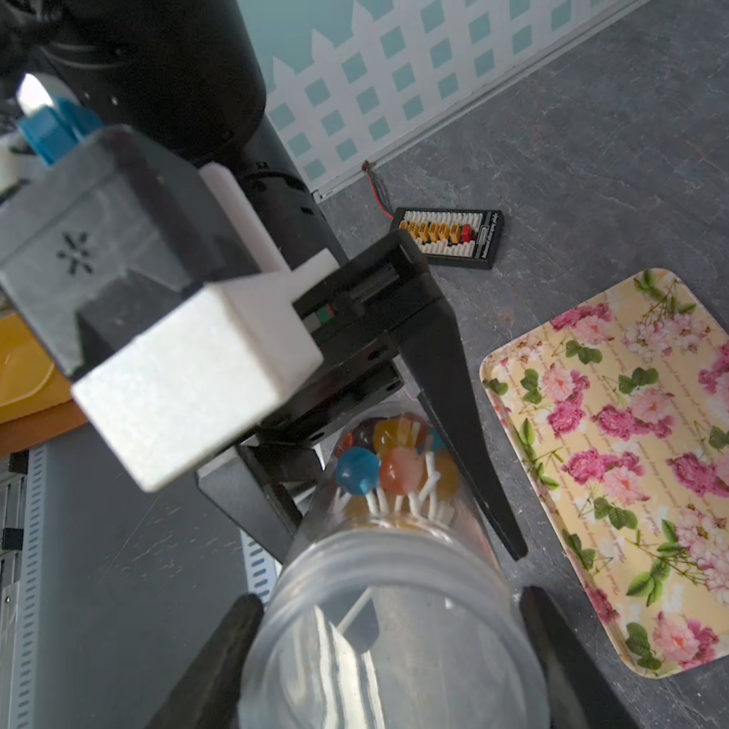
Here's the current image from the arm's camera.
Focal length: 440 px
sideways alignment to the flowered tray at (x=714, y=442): 29.3 centimeters right
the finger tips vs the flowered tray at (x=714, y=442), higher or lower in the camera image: lower
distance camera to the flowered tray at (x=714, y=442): 38.8 centimeters
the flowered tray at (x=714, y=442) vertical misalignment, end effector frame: 13.1 centimeters down
